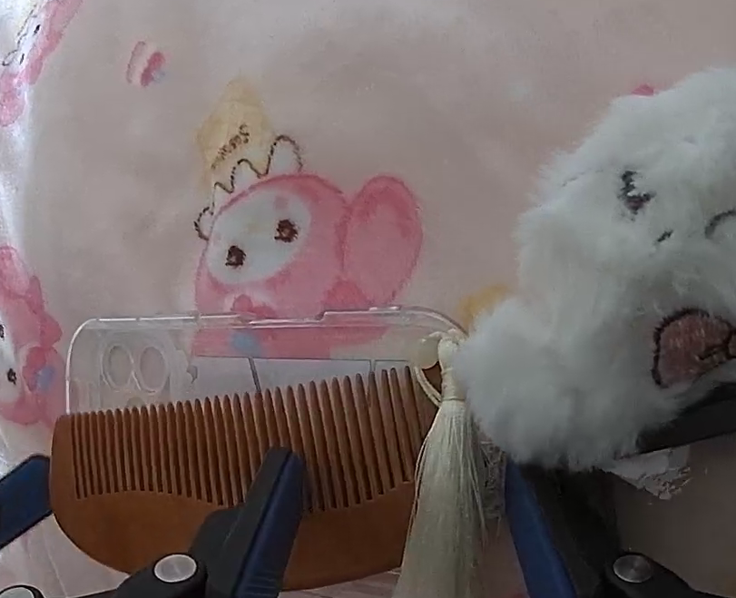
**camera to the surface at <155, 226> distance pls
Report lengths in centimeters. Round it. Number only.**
17

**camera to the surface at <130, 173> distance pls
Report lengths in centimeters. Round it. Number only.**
18

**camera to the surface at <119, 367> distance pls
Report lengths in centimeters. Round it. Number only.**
18

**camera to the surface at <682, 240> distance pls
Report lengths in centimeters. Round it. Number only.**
7

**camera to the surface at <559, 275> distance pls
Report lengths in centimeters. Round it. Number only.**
9

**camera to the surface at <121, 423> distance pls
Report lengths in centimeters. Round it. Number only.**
13

